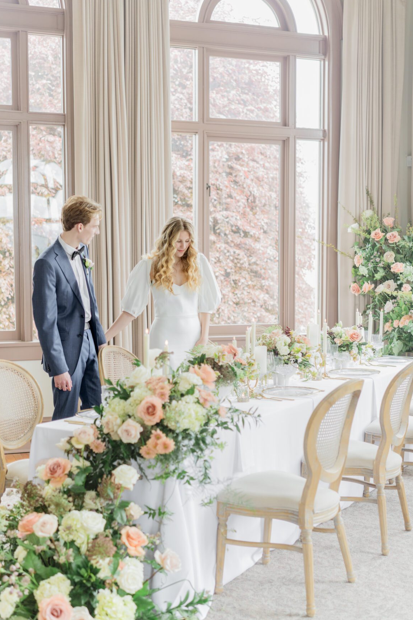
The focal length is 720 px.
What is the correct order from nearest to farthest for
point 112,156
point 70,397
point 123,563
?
point 123,563
point 70,397
point 112,156

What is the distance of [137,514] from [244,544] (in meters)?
0.63

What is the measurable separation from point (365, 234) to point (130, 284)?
9.37 ft

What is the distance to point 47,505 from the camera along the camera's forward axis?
253 cm

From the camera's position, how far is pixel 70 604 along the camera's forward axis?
7.63 ft

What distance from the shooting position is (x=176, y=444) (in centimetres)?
255

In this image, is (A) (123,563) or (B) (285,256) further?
(B) (285,256)

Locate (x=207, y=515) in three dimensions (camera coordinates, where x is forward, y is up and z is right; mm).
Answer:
(2985, -852, 2)

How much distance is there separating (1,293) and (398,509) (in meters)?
3.44

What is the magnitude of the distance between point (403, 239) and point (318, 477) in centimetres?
420

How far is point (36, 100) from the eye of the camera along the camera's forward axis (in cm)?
579

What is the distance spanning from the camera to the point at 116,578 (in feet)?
7.73

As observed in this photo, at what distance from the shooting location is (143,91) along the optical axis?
5816 mm

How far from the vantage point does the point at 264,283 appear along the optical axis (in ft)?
22.0

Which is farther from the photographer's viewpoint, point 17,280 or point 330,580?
point 17,280

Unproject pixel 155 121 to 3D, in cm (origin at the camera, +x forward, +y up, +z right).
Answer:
(587, 152, -42)

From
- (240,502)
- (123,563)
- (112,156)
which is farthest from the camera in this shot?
(112,156)

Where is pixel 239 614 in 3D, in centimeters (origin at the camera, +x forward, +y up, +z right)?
(287, -122, 13)

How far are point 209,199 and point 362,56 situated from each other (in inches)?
75.9

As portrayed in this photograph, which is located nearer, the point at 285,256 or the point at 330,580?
the point at 330,580

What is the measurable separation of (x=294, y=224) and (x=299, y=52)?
1544mm

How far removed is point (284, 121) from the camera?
6.68 metres

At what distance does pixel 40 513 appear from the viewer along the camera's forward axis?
2501mm
